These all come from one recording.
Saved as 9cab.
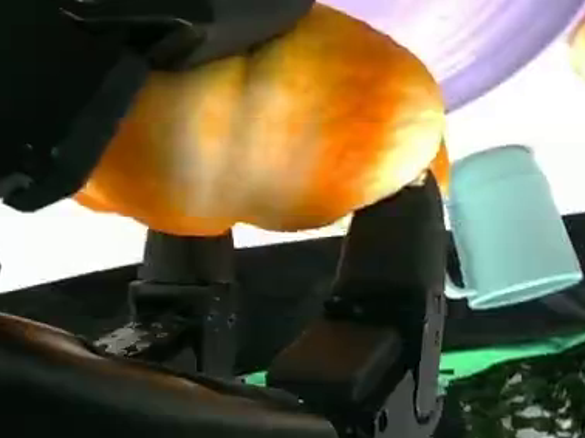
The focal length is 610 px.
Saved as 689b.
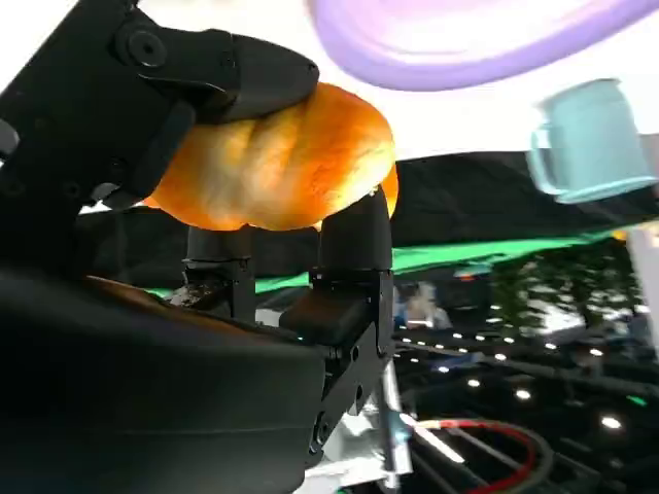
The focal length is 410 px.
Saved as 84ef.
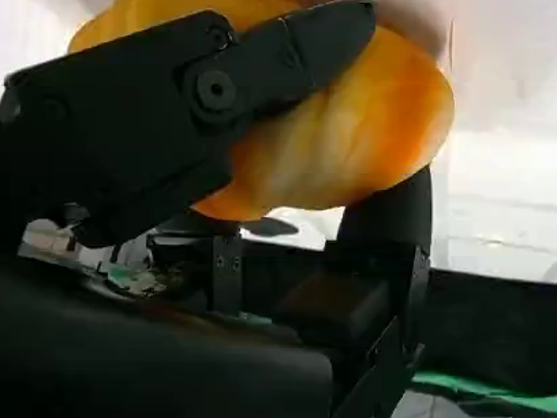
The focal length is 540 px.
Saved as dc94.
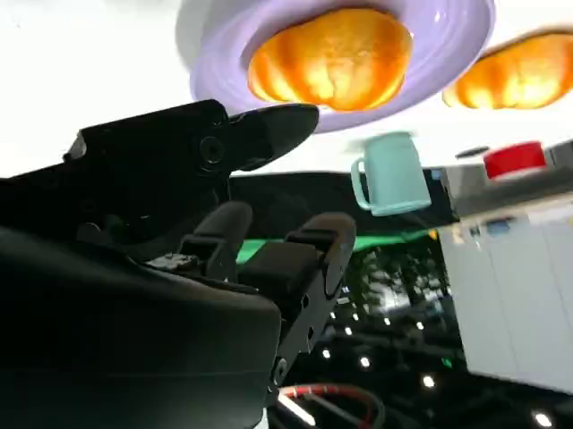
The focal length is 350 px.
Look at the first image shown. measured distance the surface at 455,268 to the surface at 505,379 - 153.3 inches
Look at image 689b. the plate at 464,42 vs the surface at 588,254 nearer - The plate at 464,42
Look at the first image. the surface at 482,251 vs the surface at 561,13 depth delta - 6.7 inches
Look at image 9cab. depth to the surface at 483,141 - 15.3 inches
